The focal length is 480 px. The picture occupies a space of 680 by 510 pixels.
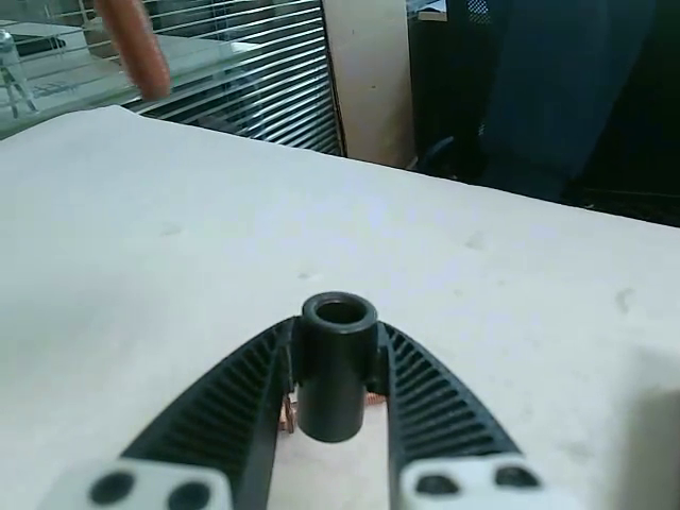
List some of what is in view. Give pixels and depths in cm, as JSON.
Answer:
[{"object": "black sleeve", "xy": [339, 367], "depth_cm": 12.7}]

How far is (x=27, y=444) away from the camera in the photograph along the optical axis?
0.851 feet

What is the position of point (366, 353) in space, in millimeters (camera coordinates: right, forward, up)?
(4, 129, -26)

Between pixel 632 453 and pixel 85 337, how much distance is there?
33.5 cm

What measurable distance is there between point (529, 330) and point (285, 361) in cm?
23.1

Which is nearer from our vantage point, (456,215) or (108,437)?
(108,437)

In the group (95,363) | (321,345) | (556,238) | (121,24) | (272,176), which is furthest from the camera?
(272,176)

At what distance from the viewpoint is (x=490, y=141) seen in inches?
26.43

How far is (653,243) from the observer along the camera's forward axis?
384 mm

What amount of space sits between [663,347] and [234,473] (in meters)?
0.303

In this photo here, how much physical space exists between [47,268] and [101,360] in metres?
0.134

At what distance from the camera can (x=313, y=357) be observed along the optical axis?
12.9 centimetres

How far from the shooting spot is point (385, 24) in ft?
5.383

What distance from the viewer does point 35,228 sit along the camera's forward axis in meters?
0.444

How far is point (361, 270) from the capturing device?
0.370m

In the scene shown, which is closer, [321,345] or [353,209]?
[321,345]

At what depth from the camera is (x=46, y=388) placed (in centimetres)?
29.1

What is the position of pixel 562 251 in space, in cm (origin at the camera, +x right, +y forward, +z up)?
(16.8, 38.0, 0.3)
